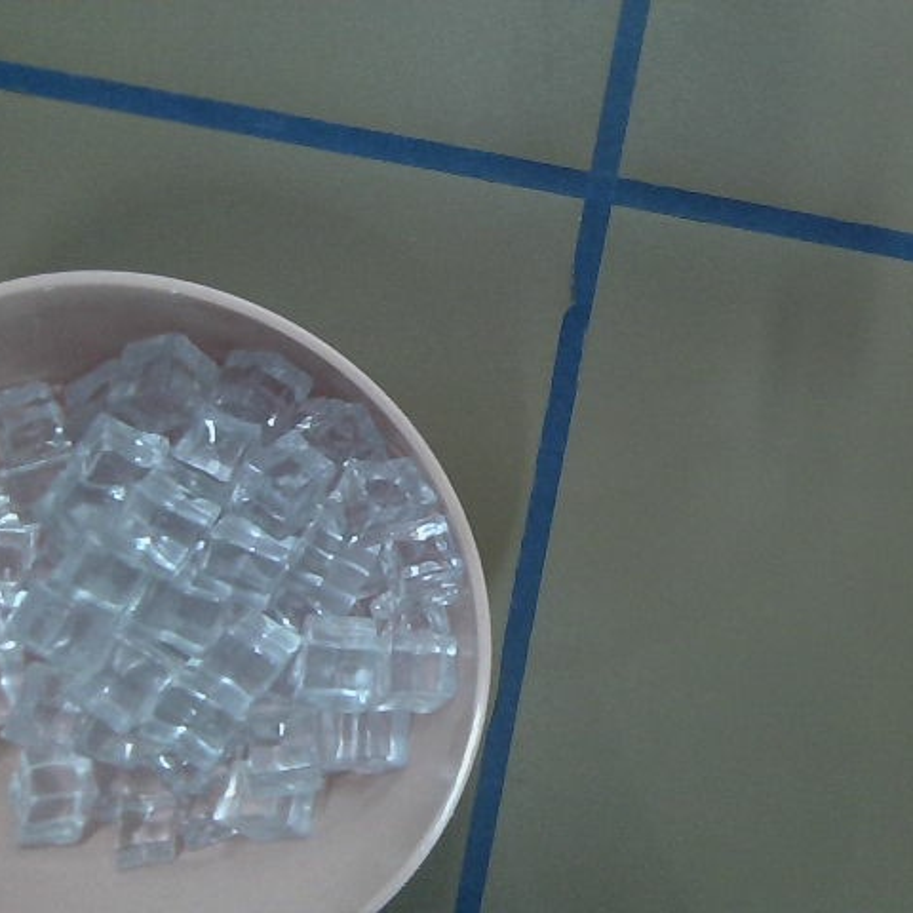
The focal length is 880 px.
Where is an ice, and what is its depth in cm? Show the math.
Position in the image: (56, 780)
Opposite edges: (52, 750), (52, 843)
Size in the image = 843 - 750 = 93 px
Real size ≈ 3.0 cm
Distance from the camera = focal length * real size / size in the image = 880 * 3.0 / 93 = 28.4 cm
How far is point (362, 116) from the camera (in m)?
0.318
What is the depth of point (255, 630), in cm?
27.2
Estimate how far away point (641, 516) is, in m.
0.334
